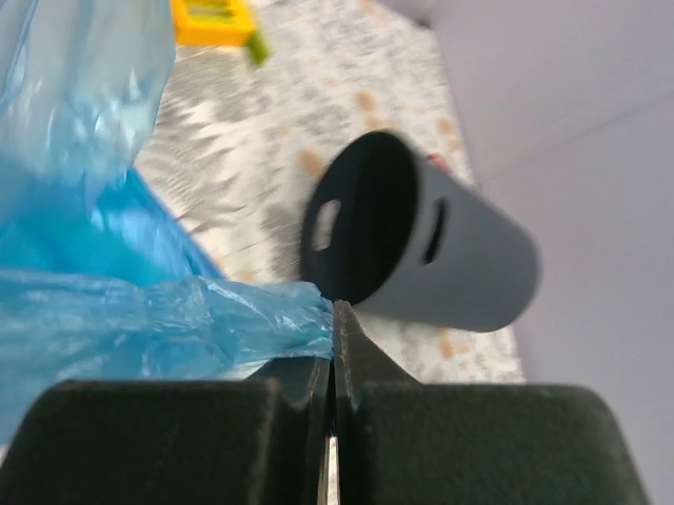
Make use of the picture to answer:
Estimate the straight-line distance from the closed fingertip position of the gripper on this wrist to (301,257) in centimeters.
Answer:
34.1

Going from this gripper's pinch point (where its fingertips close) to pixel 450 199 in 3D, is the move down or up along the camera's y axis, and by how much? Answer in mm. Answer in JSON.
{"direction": "up", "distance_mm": 71}

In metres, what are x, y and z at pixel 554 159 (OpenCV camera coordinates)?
(0.355, -0.160, 0.671)

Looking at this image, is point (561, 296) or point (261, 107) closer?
point (261, 107)

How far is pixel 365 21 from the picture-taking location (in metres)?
0.73

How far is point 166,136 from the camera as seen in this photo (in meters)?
0.43

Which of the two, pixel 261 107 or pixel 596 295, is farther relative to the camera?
pixel 596 295

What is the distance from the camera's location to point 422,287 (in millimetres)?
383

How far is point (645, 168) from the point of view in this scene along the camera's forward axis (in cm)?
57.4

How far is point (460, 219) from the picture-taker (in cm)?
37.8

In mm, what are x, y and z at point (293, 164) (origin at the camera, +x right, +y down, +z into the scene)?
(-56, -118, 526)

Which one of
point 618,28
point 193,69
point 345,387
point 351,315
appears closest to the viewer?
point 345,387

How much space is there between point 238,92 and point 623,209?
1.835 ft

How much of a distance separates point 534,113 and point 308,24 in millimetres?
402

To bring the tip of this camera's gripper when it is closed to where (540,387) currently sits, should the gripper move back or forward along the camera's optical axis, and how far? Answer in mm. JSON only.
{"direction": "back", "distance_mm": 115}

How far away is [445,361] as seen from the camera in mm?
584

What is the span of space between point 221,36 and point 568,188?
55.3cm

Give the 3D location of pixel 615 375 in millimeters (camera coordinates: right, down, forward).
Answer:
(403, 171, 593)

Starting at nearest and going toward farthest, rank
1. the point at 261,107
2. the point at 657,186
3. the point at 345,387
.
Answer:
the point at 345,387, the point at 261,107, the point at 657,186

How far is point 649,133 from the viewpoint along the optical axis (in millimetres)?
571

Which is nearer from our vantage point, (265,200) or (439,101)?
(265,200)

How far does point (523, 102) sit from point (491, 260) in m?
0.43

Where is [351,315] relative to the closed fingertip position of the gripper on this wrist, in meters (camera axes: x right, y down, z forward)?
(0.006, -0.001, -0.021)

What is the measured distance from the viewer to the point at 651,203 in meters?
0.57

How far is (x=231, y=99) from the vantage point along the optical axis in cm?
49.9

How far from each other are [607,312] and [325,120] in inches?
19.65

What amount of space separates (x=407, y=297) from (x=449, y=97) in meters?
0.60
